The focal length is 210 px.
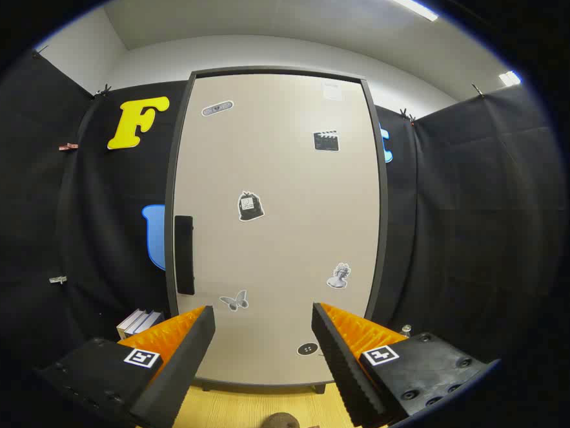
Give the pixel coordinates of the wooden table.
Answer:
[233,416]

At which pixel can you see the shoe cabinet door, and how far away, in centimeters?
(277, 229), 31.5 centimeters

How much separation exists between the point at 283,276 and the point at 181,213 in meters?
0.194

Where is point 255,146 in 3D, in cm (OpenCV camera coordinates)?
(-4.5, -12.2, 31.4)

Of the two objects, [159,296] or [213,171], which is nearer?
[213,171]

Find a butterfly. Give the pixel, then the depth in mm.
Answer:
[235, 302], 306 mm

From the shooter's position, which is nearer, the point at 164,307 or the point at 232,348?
the point at 232,348

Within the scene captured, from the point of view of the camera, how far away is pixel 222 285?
304mm

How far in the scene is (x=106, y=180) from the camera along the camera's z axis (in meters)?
0.625

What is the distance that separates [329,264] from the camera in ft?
1.051

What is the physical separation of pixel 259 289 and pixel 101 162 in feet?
2.877

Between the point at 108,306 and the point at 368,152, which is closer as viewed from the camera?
the point at 368,152

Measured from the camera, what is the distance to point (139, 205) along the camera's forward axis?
2.193 ft

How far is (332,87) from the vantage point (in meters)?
0.329

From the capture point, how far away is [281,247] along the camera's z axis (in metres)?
0.315

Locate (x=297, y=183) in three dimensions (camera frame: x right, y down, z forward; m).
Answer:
(0.019, -0.053, 0.319)

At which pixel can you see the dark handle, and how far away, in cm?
(184,253), 29.7 cm

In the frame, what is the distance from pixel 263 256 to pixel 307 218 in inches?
3.68

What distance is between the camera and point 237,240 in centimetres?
30.9

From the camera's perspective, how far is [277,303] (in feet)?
1.025

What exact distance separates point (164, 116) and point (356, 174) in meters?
0.806
